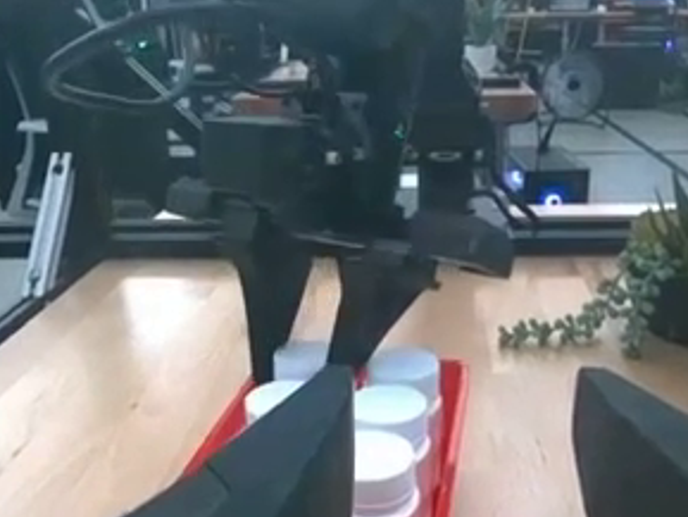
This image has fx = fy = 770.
**Question:** Could you tell me how far apart pixel [393, 198] and pixel [229, 349] really are? Report lengths in mm. Leave out the unit.
**Answer:** 246

**Question:** Could you tell me how far apart pixel [586, 346] and pixel [351, 294] really are? Report lengths in mm. Leave out the unit.
**Answer:** 260

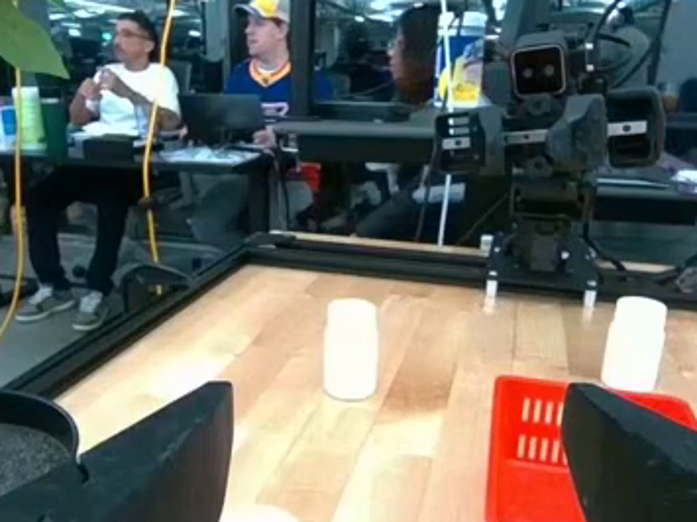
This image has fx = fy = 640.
**Question:** Could you tell me how far apart pixel [621, 471] and pixel [130, 183] really are? Report lengths in mm. Leave out the unit.
**Answer:** 2562

**Question:** Could you tell me how far apart pixel [601, 299] and pixel [138, 101] really are? Report lengths in mm. Leave out the unit.
**Answer:** 1981

